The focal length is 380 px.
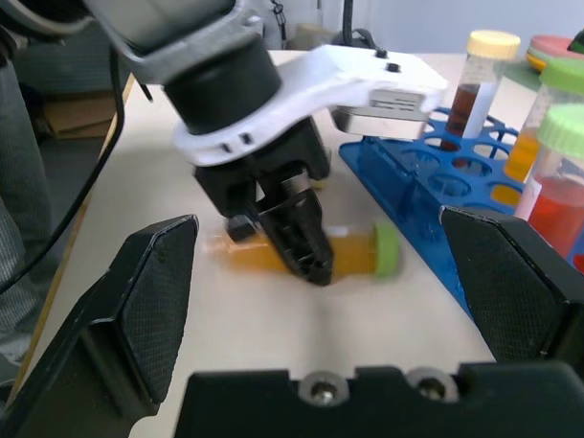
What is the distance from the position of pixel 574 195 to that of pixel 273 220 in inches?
5.15

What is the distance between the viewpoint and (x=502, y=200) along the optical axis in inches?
9.56

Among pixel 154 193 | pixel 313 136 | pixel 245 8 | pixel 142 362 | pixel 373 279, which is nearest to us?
pixel 142 362

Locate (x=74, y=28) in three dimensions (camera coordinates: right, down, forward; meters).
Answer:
(-0.108, -0.095, 0.186)

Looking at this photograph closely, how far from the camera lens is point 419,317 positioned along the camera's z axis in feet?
0.691

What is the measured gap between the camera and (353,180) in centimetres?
32.4

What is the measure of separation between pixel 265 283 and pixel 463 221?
0.479ft

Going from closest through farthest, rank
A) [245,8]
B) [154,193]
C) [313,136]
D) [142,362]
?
[142,362] < [245,8] < [313,136] < [154,193]

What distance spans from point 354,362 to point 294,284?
0.057 metres

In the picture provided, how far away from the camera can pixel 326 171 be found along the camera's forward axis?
0.609 feet

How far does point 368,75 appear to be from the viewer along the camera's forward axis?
141 millimetres

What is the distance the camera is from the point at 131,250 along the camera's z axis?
2.89 inches

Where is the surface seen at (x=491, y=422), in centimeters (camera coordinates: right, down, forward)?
(2.2, 2.3, 4.2)

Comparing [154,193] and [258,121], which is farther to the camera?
[154,193]

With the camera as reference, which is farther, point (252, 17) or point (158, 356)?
point (252, 17)

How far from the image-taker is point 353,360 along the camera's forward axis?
0.187m

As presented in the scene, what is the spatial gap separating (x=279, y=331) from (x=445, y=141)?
7.92 inches

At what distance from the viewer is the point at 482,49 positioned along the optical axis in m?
0.263

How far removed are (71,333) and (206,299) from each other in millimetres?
156

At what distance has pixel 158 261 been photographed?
0.250 ft

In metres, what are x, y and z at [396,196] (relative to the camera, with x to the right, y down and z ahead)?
(0.074, -0.016, 0.270)

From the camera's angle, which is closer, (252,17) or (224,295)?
(252,17)

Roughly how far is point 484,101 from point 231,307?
0.238m
